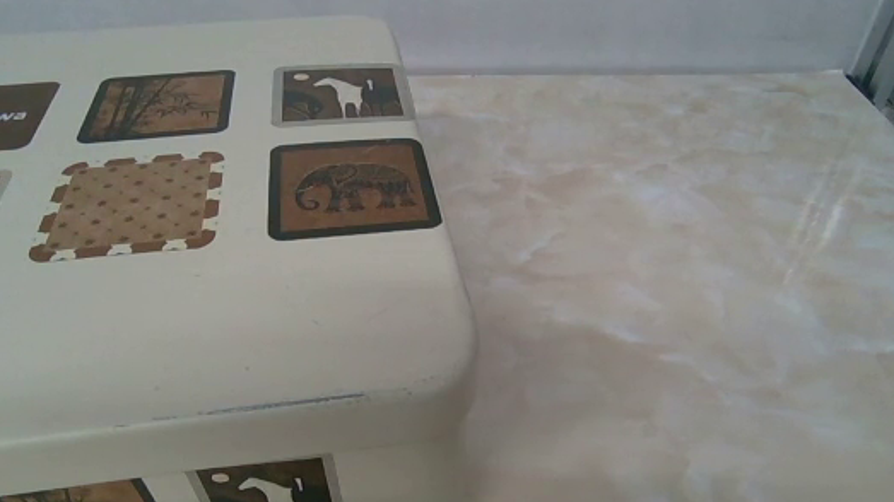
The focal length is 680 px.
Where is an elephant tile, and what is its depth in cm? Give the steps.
Pixel: (351, 186)
Endpoints: (271, 194), (429, 180)
Apparent size = sqrt((429 - 271)^2 + (194 - 180)^2) = 159 px
Real size: about 3.8 cm
Distance from the camera = focal length * real size / apparent size = 680 * 3.8 / 159 = 16.3 cm
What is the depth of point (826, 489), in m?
0.203
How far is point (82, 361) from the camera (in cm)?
12.4
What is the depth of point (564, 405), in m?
0.225
